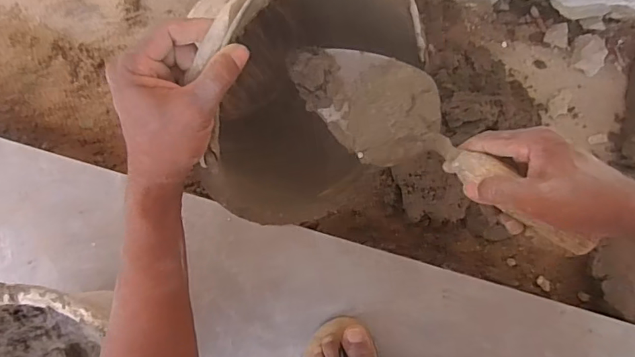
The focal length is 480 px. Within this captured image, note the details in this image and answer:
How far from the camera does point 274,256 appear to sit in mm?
627

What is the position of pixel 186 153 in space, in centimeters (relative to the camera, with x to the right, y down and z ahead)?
(-9.5, -1.8, 34.4)

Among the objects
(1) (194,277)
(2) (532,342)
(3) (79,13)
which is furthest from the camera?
(3) (79,13)

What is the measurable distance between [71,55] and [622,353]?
85.5 centimetres

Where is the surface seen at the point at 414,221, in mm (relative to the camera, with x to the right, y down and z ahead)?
(129, 57, 633)

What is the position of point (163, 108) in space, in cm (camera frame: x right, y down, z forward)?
(-10.7, -4.9, 33.2)

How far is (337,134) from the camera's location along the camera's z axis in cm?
44.7

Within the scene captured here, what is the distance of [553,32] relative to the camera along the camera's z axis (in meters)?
0.65

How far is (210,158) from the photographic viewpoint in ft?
1.25

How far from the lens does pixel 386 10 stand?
17.69 inches

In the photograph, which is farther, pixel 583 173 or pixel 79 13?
pixel 79 13

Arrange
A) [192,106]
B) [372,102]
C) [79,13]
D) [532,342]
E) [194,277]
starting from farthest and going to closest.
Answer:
1. [79,13]
2. [194,277]
3. [532,342]
4. [372,102]
5. [192,106]

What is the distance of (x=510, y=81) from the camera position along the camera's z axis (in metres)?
0.65

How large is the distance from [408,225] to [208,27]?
0.41m

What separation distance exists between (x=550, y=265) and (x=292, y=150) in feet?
1.23

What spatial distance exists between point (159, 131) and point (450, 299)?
0.43m

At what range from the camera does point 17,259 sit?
0.67 metres

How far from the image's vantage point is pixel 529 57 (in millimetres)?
649

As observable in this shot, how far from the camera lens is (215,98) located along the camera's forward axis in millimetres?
337

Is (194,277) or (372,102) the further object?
(194,277)

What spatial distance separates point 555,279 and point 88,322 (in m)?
0.56

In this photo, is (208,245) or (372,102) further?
(208,245)

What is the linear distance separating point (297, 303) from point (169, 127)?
35.9 cm
